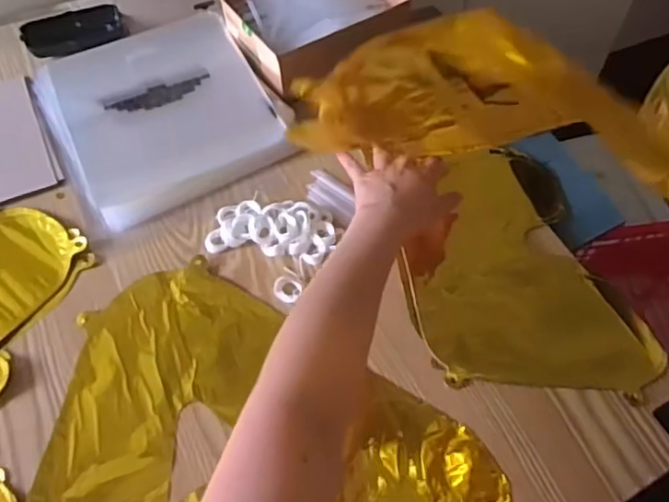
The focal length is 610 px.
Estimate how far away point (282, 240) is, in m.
0.583
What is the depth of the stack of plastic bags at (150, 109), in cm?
65.9
